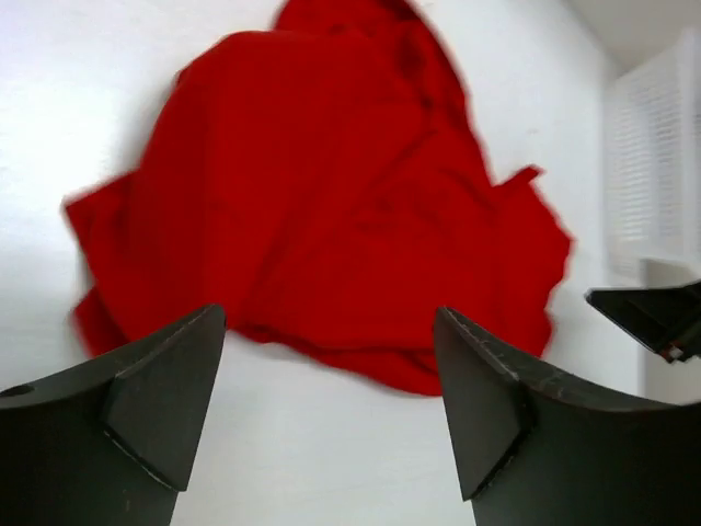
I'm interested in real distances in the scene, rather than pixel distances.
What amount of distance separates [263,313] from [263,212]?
0.231ft

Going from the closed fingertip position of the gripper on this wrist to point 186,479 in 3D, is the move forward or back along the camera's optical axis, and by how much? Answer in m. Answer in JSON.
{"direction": "back", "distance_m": 0.032}

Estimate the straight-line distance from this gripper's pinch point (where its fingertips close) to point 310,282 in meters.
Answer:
0.151

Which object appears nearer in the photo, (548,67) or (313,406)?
(313,406)

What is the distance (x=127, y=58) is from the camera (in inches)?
9.47

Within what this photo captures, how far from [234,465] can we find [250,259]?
5.38 inches

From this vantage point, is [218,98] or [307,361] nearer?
[218,98]

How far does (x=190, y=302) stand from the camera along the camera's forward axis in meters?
0.219

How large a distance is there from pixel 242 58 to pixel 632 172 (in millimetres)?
622

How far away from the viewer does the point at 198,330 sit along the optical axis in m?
0.125

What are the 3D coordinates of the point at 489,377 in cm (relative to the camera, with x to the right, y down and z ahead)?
(3.1, 2.4, 9.2)

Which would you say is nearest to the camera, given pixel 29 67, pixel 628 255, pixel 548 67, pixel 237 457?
pixel 29 67

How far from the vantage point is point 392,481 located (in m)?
0.355

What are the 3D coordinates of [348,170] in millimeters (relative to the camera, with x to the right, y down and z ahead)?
(5, -69, 307)

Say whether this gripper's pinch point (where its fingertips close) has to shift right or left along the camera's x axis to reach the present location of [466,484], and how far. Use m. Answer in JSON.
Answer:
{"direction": "right", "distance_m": 0.037}

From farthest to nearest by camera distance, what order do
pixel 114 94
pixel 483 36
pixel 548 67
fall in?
1. pixel 548 67
2. pixel 483 36
3. pixel 114 94

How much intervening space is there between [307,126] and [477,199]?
22.3 cm

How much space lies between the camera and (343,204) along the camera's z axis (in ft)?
0.999

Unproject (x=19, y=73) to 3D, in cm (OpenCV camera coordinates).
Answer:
(-15.9, -9.5, 21.0)

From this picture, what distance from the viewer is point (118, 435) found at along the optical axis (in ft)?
0.267

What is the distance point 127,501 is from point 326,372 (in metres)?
0.237

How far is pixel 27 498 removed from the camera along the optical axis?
62mm

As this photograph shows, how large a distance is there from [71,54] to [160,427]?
21.9 centimetres

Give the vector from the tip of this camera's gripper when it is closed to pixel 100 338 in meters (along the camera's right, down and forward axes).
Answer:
(-0.122, 0.021, 0.075)

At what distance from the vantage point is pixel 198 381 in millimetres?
124

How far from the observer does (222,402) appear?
0.268 m

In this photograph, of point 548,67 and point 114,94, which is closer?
point 114,94
